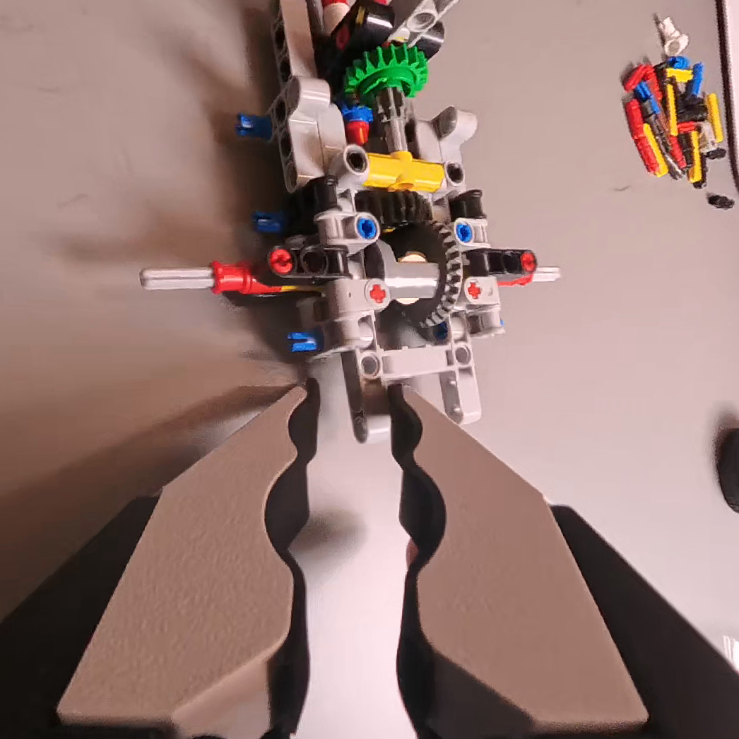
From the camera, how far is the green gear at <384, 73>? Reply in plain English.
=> 15.4 centimeters or so.
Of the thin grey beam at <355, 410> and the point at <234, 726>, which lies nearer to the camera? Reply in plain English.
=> The point at <234, 726> is closer.
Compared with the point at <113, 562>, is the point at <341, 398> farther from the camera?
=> Yes
